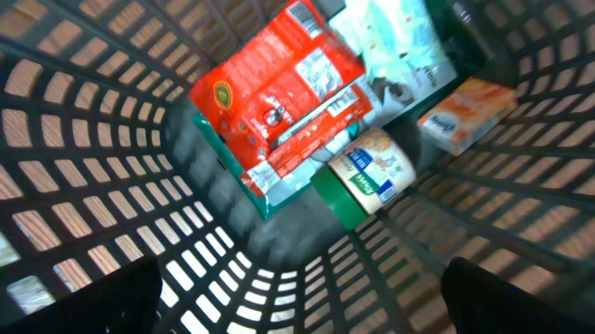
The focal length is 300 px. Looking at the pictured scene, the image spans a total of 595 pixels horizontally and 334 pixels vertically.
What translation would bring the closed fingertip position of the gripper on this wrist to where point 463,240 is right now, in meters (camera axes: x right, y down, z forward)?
(0.102, 0.012, 0.091)

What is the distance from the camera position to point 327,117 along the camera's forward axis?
1.014 feet

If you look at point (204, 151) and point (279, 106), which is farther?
point (204, 151)

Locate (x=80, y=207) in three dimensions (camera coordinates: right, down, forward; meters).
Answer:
(-0.142, 0.026, 0.193)

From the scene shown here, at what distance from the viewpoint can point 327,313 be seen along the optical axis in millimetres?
221

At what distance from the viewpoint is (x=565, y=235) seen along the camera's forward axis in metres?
0.14

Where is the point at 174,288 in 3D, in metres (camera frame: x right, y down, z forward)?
(-0.090, 0.086, 0.214)

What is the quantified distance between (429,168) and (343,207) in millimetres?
110

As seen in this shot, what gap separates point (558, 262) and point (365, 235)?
0.16 meters

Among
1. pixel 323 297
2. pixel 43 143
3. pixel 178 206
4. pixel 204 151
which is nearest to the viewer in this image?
pixel 43 143

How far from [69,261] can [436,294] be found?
203 millimetres

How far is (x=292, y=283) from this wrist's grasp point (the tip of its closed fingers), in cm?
22.0

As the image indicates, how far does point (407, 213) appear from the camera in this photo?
0.866 feet

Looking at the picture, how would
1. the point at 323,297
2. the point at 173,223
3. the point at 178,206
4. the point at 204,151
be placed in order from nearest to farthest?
1. the point at 323,297
2. the point at 173,223
3. the point at 178,206
4. the point at 204,151

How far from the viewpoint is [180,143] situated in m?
0.34

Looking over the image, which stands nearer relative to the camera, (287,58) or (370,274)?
(370,274)

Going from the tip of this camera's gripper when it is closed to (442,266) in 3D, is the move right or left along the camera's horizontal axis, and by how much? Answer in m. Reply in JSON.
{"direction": "right", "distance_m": 0.086}

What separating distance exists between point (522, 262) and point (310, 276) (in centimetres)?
19.0

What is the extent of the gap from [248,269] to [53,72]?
8.99 inches

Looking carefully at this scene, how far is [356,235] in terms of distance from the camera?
303 millimetres

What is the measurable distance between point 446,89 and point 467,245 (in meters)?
0.20

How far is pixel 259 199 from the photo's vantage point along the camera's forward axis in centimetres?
33.0

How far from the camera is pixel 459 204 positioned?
0.730 feet

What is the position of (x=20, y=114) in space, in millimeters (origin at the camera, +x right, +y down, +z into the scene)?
(-166, -32, 178)

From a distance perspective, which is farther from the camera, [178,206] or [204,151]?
[204,151]

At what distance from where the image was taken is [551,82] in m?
0.26

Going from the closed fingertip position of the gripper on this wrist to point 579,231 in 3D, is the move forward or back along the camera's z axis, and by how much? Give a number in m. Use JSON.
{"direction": "forward", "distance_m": 0.043}
